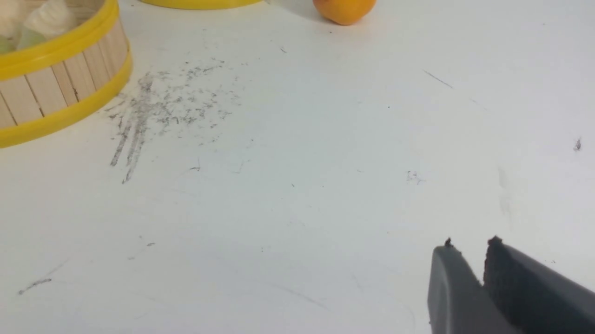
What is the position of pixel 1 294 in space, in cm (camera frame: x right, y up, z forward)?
(-17.2, -6.8, 23.8)

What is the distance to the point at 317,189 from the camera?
0.304 meters

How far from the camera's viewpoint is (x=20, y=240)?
0.266 meters

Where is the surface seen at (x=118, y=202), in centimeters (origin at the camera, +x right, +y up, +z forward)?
(-12.9, -1.9, 29.1)

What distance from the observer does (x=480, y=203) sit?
29.8 cm

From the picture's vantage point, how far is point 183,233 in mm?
273

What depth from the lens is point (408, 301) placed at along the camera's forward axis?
24.1 centimetres

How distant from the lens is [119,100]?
379mm

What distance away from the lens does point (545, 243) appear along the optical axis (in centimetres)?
27.4

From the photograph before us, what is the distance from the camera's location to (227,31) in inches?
18.94

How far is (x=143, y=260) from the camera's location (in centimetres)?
25.7

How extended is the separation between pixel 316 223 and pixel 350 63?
0.218 metres

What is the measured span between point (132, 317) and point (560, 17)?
1.899 ft

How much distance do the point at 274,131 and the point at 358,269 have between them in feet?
0.483

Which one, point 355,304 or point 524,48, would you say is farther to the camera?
point 524,48

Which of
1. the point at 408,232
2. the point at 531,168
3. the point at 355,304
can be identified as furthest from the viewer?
the point at 531,168

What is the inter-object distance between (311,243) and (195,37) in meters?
0.309

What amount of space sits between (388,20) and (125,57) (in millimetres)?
304

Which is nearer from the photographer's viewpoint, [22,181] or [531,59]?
[22,181]

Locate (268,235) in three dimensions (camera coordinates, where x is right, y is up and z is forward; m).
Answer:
(-0.024, -0.039, 0.273)

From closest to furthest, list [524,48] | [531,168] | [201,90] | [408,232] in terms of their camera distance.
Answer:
[408,232], [531,168], [201,90], [524,48]

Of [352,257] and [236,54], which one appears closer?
[352,257]

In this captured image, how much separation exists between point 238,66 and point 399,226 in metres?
0.244
